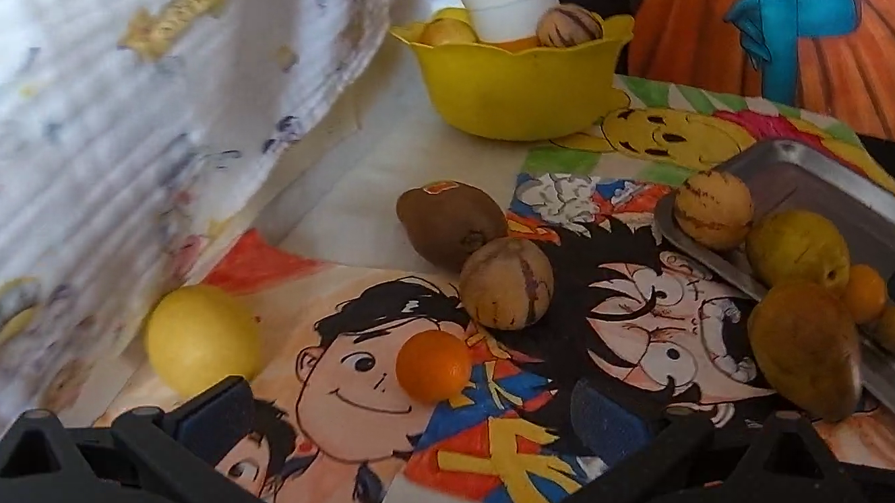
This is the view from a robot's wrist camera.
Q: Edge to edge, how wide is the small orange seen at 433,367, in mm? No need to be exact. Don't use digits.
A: thirty-three millimetres
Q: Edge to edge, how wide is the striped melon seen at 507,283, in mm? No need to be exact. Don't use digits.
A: forty-eight millimetres
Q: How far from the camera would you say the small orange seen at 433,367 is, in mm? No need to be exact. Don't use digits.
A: two hundred nine millimetres
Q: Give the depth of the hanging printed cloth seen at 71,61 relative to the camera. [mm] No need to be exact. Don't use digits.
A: one hundred thirty-four millimetres
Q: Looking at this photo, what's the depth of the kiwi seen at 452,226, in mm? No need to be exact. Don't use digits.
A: two hundred sixty-nine millimetres
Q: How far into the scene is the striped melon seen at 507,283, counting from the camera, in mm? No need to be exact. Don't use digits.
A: two hundred thirty-two millimetres
